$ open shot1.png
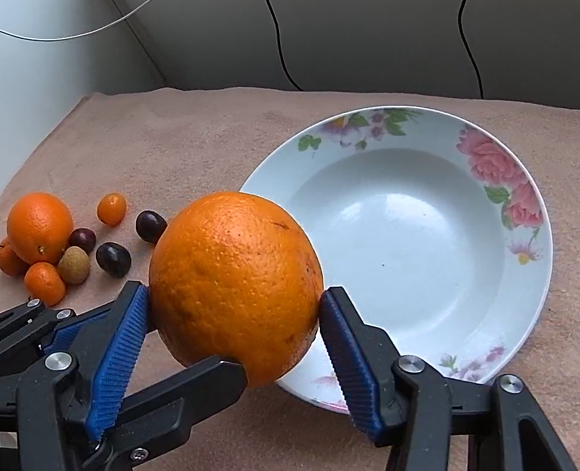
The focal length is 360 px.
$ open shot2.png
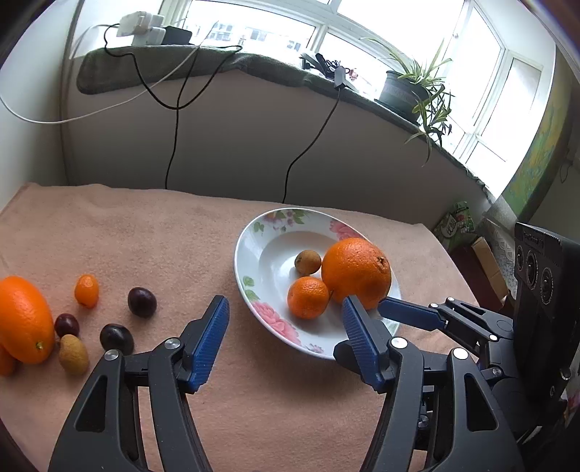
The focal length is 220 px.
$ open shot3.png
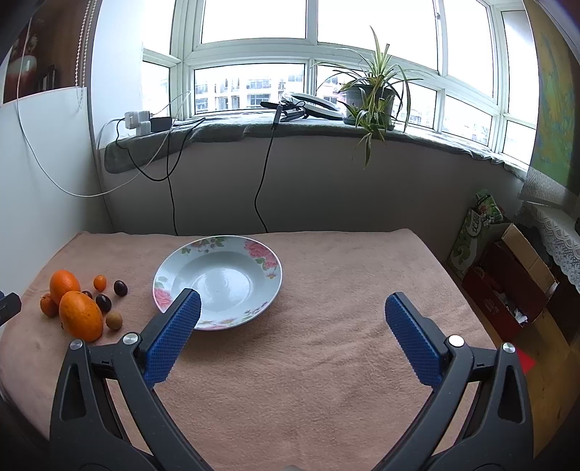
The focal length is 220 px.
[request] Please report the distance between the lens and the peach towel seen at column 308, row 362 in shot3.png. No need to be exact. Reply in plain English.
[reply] From the lens, the peach towel seen at column 308, row 362 in shot3.png is about 21 cm away.
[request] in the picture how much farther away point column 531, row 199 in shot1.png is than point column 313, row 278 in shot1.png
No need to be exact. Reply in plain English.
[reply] Taking point column 313, row 278 in shot1.png as the reference, point column 531, row 199 in shot1.png is farther away by 4 cm.
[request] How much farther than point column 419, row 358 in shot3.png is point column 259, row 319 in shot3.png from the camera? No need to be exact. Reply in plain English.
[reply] Point column 259, row 319 in shot3.png is farther from the camera than point column 419, row 358 in shot3.png by 19 cm.
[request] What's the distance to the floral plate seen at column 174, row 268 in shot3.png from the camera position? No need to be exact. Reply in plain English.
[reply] The floral plate seen at column 174, row 268 in shot3.png is at a depth of 30 cm.
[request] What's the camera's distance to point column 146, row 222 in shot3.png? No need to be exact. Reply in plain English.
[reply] From the lens, point column 146, row 222 in shot3.png is about 54 cm away.
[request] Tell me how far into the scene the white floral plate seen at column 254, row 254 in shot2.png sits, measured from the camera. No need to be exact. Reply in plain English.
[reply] The z-distance from the camera to the white floral plate seen at column 254, row 254 in shot2.png is 21 cm.
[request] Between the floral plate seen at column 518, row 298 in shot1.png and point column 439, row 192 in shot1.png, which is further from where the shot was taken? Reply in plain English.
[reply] Of point column 439, row 192 in shot1.png and the floral plate seen at column 518, row 298 in shot1.png, the one sitting further away is point column 439, row 192 in shot1.png.
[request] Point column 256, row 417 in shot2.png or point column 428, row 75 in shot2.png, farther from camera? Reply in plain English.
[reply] Measured from the camera, the farther of point column 256, row 417 in shot2.png and point column 428, row 75 in shot2.png is point column 428, row 75 in shot2.png.
